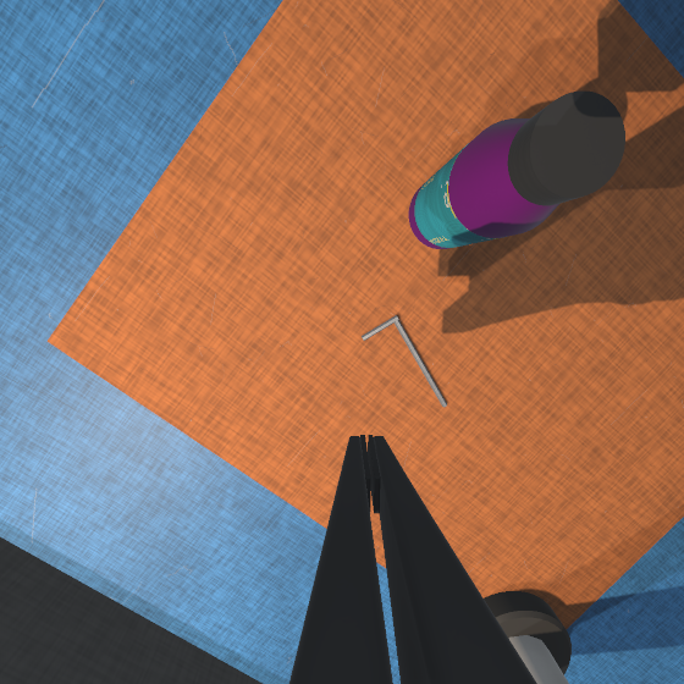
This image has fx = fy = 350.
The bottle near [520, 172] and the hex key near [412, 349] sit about 140 mm from each other.
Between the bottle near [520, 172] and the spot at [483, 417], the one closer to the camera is the bottle near [520, 172].
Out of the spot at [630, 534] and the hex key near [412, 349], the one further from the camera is the spot at [630, 534].
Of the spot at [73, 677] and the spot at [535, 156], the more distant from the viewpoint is the spot at [73, 677].
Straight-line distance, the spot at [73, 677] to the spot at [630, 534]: 590 mm.
